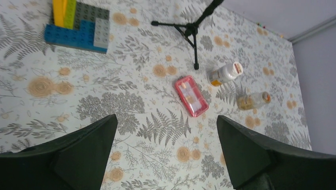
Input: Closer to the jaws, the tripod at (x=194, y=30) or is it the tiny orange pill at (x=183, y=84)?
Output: tiny orange pill
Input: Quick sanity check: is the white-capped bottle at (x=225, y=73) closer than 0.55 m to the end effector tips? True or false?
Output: True.
